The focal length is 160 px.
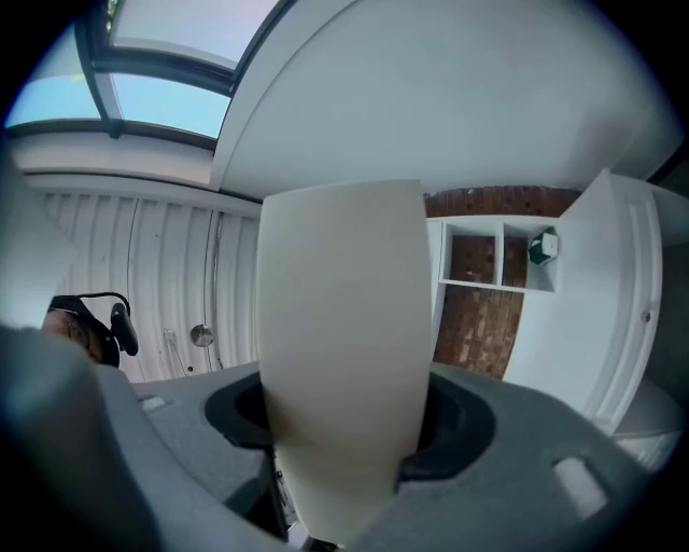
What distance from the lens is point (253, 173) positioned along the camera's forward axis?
102.3 cm

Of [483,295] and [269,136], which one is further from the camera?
[483,295]

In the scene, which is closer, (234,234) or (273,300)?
(273,300)

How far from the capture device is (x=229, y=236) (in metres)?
1.54

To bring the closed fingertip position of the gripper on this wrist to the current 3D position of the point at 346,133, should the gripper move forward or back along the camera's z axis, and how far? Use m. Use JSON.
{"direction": "forward", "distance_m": 0.550}

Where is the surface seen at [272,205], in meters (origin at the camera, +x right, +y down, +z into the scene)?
(-0.038, -0.036, 0.077)

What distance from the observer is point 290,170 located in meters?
1.02

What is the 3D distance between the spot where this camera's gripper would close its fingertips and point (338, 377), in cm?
4.0

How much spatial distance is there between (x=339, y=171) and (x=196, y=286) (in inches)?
67.21

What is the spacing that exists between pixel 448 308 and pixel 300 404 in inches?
44.35

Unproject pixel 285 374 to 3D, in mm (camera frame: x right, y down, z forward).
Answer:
(-29, 49, 69)

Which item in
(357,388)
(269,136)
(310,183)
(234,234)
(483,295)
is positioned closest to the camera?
(357,388)

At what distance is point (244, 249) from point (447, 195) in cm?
201.0

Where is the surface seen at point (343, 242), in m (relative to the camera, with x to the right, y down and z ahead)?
(-0.001, -0.014, 0.071)

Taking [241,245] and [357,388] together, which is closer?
[357,388]

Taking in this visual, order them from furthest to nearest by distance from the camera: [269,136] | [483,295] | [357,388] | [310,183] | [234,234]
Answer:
[234,234] → [310,183] → [483,295] → [269,136] → [357,388]

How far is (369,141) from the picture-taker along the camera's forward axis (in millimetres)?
698

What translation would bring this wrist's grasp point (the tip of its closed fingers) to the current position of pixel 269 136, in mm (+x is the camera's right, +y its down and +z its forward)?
(-400, -798, 567)

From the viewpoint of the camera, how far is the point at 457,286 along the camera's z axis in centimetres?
91.7

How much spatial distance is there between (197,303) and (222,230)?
81.3 centimetres

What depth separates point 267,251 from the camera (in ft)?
0.25

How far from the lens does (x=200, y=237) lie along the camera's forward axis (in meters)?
1.30

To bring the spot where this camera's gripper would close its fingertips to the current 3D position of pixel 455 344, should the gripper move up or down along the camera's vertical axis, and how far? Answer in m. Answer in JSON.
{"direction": "down", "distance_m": 0.400}

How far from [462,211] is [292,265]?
4.077ft

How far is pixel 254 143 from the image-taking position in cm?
71.6

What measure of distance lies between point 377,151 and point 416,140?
22.0 centimetres

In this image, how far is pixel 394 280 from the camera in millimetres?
68
